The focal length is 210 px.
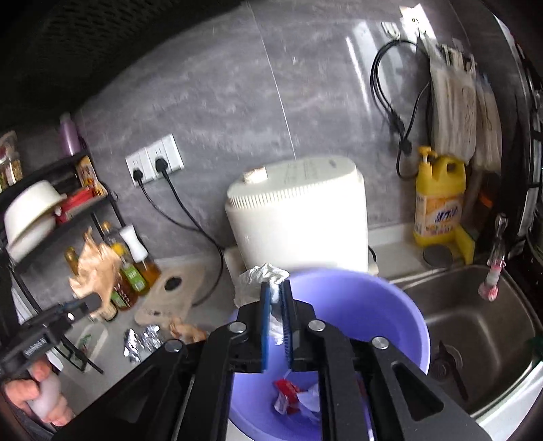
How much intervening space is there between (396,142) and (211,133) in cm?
41.6

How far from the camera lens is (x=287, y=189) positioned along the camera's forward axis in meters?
0.237

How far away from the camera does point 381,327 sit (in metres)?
0.197

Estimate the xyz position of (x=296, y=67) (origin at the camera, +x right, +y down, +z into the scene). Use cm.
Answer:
(5.2, -33.7, 32.6)

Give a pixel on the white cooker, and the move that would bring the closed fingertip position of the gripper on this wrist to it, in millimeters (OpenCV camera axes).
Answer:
(299,217), offset (31, -54, 111)

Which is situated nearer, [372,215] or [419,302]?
[419,302]

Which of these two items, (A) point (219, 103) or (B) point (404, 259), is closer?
(A) point (219, 103)

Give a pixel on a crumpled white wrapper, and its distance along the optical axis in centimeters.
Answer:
(261,278), 12.9 centimeters

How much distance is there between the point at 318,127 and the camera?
1.275 ft

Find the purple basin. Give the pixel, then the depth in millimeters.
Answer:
[400, 305], 164 millimeters

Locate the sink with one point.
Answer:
[475, 326]

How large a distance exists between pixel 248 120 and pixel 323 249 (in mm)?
315

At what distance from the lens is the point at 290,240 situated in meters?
0.256

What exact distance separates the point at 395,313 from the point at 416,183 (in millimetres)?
347

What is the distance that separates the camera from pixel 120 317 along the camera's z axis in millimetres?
475

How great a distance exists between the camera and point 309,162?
33.8cm

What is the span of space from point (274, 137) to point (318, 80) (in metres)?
0.160

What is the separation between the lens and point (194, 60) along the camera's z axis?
1.064ft

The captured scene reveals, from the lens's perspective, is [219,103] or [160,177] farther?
[160,177]

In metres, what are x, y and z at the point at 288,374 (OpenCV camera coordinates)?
(0.025, 0.214, 0.261)

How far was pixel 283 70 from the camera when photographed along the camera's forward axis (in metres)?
0.333
